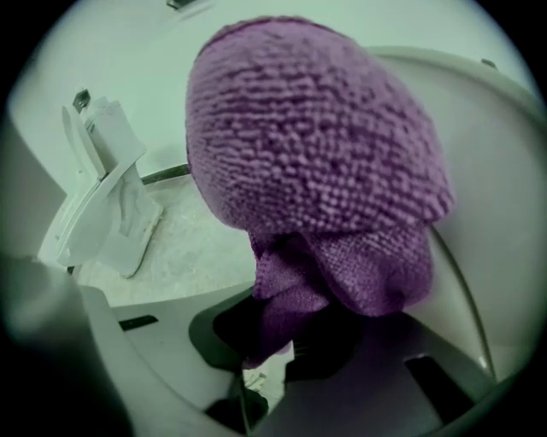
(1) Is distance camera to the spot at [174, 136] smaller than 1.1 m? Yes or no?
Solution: Yes
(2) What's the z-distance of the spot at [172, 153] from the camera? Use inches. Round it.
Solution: 29 in, roughly.
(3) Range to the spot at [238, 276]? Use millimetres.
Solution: 443 mm or so.
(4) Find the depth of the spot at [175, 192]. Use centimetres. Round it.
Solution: Its depth is about 79 cm.
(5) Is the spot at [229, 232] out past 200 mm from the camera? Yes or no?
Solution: Yes
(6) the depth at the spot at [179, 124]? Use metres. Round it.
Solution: The spot at [179, 124] sits about 0.58 m away.
